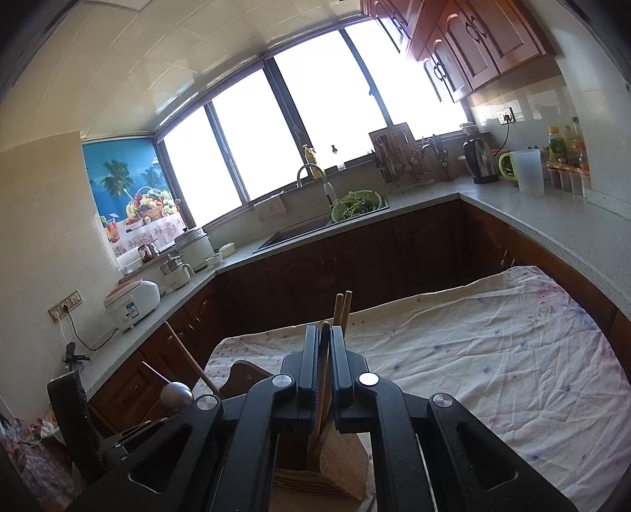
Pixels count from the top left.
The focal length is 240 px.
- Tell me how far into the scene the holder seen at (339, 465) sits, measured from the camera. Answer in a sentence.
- From where the picture was taken, the holder seen at (339, 465) is about 15cm away.
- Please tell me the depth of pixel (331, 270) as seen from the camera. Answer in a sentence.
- Judging by eye, pixel (331, 270) is 125cm from the camera.
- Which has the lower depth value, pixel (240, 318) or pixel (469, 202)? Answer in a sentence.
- Weighing pixel (240, 318) against pixel (469, 202) for camera distance, the nearer is pixel (469, 202).
